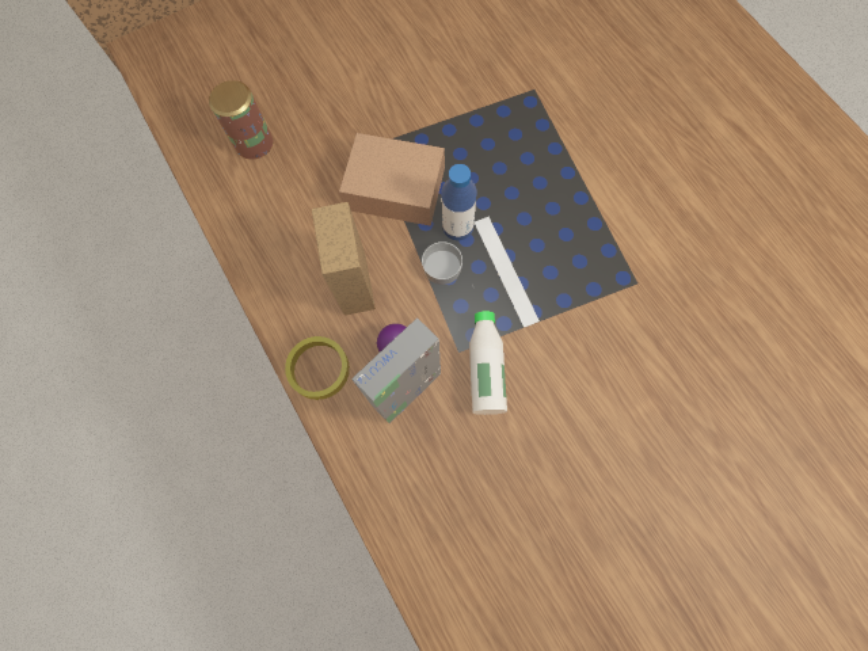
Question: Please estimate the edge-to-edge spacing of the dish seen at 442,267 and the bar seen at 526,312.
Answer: 47 mm.

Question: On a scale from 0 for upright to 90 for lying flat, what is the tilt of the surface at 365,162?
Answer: 90 deg.

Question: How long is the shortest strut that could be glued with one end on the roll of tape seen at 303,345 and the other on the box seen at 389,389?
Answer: 53 mm.

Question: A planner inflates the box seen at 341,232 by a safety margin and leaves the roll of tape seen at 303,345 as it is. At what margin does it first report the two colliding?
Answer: 47 mm.

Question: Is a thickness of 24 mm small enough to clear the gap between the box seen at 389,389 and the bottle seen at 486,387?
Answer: Yes.

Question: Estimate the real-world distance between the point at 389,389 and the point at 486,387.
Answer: 178 mm.

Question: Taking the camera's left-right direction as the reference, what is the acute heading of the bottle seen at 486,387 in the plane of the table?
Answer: 88 deg.

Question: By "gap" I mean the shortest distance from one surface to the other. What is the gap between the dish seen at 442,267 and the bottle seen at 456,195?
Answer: 20 mm.

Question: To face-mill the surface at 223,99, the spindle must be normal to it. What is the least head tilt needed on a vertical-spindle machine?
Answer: 0 deg.

